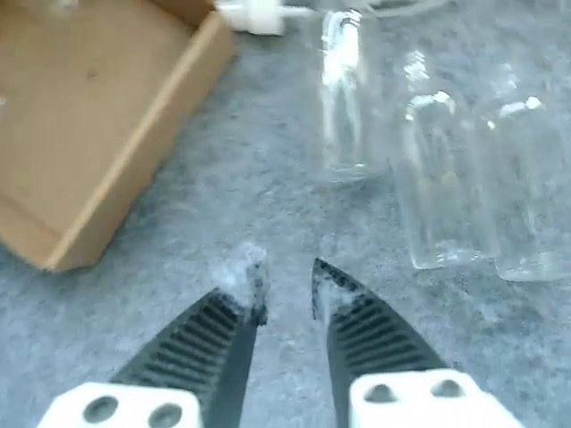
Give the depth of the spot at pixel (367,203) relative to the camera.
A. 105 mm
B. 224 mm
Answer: B
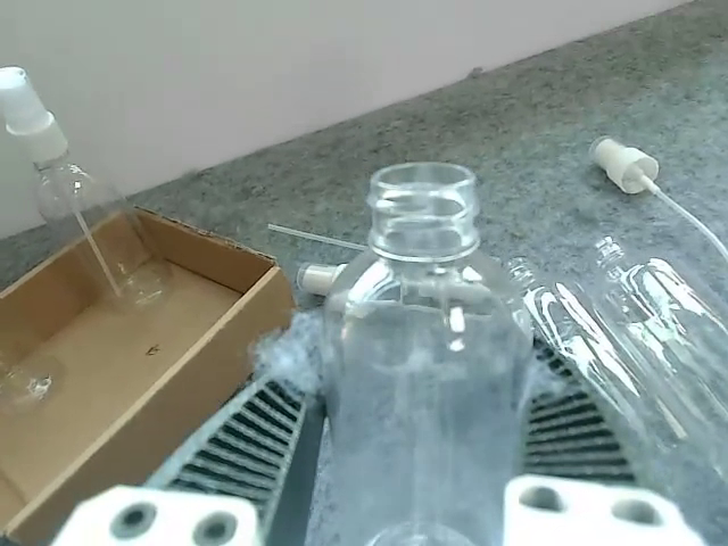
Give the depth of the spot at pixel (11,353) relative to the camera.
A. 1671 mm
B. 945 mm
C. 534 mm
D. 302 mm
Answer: D
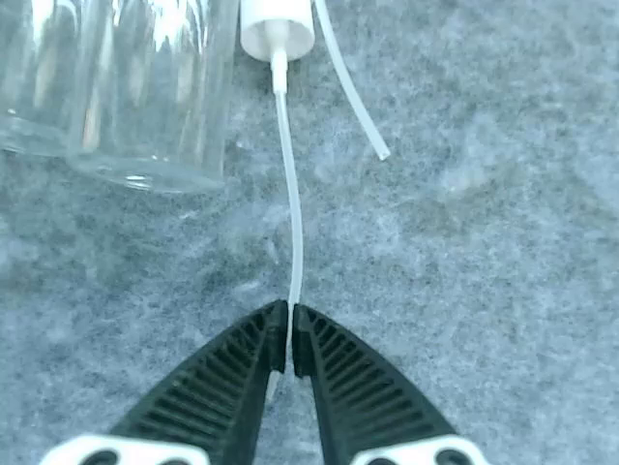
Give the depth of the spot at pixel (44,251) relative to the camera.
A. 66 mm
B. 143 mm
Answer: B
